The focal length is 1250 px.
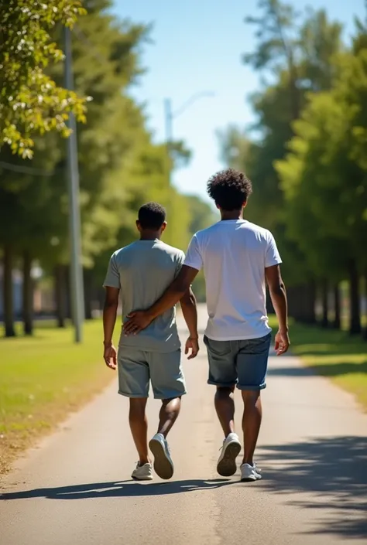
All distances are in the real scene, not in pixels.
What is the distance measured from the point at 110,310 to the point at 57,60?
6.12 meters

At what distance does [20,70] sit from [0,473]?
5.41 metres

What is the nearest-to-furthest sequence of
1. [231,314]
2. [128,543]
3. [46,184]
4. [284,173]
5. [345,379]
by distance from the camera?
[128,543], [231,314], [345,379], [46,184], [284,173]

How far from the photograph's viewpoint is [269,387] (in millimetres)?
20125

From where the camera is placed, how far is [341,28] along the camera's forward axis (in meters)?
64.4

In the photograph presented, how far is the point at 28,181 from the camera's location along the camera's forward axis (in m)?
42.2

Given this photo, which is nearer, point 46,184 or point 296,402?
point 296,402

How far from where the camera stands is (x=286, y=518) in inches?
304

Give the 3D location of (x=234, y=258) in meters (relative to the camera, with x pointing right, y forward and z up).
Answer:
(0.37, 9.20, 0.10)

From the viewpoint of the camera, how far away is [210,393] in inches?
738

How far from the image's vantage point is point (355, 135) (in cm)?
3005

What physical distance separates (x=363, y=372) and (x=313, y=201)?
51.6 ft

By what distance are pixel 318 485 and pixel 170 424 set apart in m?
1.19

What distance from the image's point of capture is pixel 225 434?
926 centimetres

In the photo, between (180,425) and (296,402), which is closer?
(180,425)

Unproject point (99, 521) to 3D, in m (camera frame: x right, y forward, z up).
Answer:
(-0.52, 7.77, -1.55)

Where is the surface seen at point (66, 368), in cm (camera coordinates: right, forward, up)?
(-239, 2562, -197)

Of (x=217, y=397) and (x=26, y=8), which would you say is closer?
(x=217, y=397)

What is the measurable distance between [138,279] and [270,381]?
41.5 ft

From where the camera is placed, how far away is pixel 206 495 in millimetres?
8695

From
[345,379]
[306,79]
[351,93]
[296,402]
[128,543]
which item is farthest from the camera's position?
[306,79]

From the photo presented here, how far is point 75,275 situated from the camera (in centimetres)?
3522

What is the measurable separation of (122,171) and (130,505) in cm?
4085
